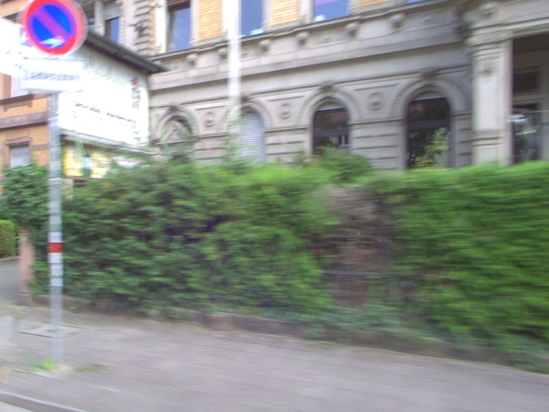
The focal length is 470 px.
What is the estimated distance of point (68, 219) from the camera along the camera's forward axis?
261 inches

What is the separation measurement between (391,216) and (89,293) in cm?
439

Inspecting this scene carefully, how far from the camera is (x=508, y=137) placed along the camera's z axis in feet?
28.5

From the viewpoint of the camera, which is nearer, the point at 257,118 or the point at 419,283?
the point at 419,283

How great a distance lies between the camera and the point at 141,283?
6.16 metres

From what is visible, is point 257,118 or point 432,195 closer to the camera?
point 432,195

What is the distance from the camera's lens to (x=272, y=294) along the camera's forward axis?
5743 mm

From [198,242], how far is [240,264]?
0.78m

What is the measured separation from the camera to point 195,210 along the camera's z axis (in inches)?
235

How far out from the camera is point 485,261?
4.93 metres

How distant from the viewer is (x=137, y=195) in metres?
5.81

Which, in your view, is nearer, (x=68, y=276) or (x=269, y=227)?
(x=269, y=227)

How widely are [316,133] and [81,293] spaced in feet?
24.1

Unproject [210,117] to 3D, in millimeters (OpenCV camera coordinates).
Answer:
(-1781, -2357, 12905)

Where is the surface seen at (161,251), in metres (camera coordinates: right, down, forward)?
(-1.57, 0.60, 6.35)

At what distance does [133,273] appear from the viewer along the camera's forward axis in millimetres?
6382

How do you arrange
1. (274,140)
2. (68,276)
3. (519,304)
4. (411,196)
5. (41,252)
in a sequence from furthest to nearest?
(274,140)
(41,252)
(68,276)
(411,196)
(519,304)

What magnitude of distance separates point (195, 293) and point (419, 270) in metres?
2.77

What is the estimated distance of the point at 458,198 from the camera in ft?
16.5

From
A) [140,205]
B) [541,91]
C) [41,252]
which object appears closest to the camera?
[140,205]

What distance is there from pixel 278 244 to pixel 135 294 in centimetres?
212

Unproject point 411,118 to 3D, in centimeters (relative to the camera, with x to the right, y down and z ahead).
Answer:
(375, -235, 1385)

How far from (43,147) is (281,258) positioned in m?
12.7
